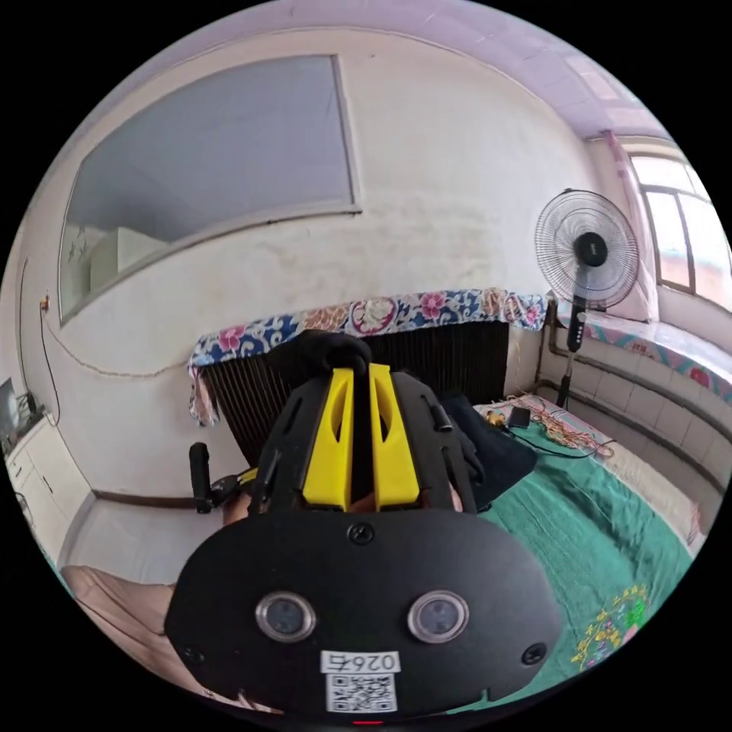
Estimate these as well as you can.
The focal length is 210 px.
pixel <530, 245> camera range: 109.3 cm
nearer of pixel <540, 289> and pixel <344, 278>: Pixel <344, 278>
distance camera to pixel <479, 306>: 101.3 cm
